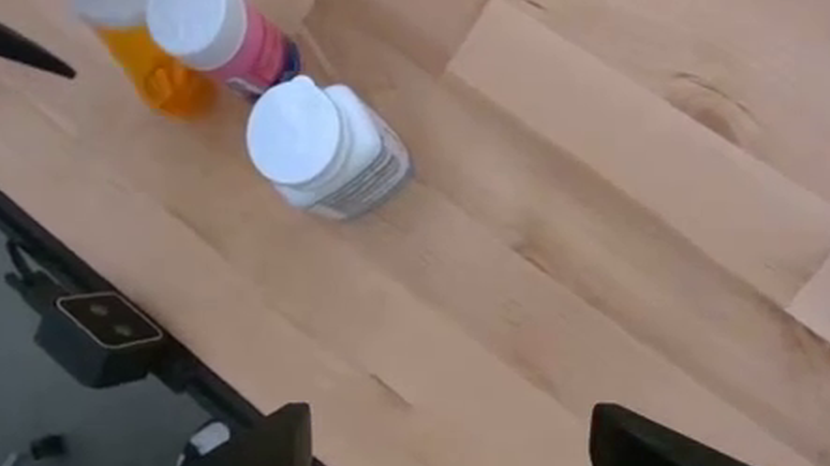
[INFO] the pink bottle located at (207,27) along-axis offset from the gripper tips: 17.5 centimeters
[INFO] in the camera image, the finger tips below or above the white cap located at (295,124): Below
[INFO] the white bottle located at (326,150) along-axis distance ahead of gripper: 14.1 centimeters
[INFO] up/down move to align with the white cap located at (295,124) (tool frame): 4.5 centimeters up
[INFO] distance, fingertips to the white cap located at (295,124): 16.1 centimeters
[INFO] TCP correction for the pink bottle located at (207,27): 8.9 centimeters left and 8.2 centimeters up
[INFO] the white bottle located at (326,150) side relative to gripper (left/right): Left
